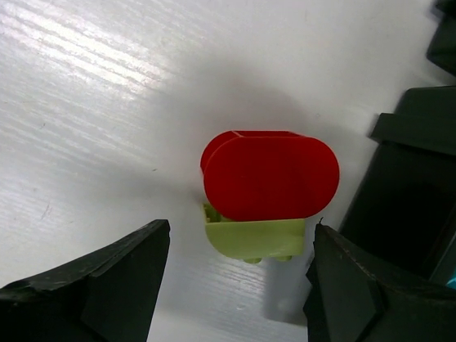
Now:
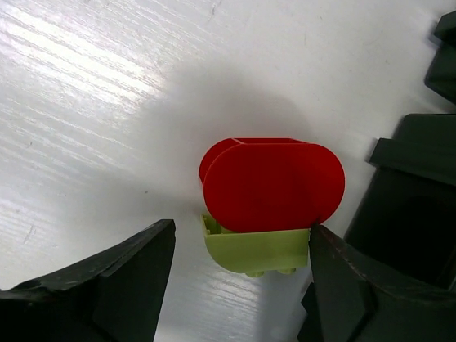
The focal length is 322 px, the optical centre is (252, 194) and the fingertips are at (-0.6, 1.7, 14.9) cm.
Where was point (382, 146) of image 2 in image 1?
[383, 121]
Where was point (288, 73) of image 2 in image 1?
[290, 51]
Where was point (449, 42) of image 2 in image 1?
[451, 14]
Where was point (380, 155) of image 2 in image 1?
[381, 130]
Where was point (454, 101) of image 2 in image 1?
[455, 74]
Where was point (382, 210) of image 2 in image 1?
[383, 184]
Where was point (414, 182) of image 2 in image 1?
[414, 154]
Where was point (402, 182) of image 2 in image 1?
[402, 155]
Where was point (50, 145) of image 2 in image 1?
[62, 126]
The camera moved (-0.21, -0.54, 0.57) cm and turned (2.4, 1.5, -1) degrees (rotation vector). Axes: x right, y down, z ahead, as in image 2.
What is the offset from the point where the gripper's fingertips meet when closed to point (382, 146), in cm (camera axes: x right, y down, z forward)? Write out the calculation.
Same point in image 1: (383, 121)
Lens distortion: small
With the camera's turn undone = (383, 121) rotated by (-2.4, -1.5, 1) degrees = (373, 138)
Disparity in x = 373 - 382 = -9 px, too small to triangulate
Depth ≈ 16.7 cm
Right of the camera = (x - centre x) × depth / focal length = (382 - 252) × 16.7 / 322 = 6.7 cm
Down from the camera = (y - centre y) × depth / focal length = (146 - 194) × 16.7 / 322 = -2.5 cm
Offset = (right, down, depth) - fingertips = (6.7, -2.5, 16.7) - (-0.6, 1.7, 14.9) = (7.3, -4.2, 1.8) cm
Between the fingers? no
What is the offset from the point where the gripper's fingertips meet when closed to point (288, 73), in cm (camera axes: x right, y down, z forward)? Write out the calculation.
Same point in image 1: (290, 51)
Lens distortion: small
With the camera's turn undone = (290, 51) rotated by (-2.4, -1.5, 1) degrees = (283, 68)
Disparity in x = 283 - 288 = -5 px, too small to triangulate
Depth ≈ 15.8 cm
Right of the camera = (x - centre x) × depth / focal length = (288 - 252) × 15.8 / 322 = 1.8 cm
Down from the camera = (y - centre y) × depth / focal length = (73 - 194) × 15.8 / 322 = -5.9 cm
Offset = (right, down, depth) - fingertips = (1.8, -5.9, 15.8) - (-0.6, 1.7, 14.9) = (2.4, -7.6, 0.9) cm
Between the fingers? no
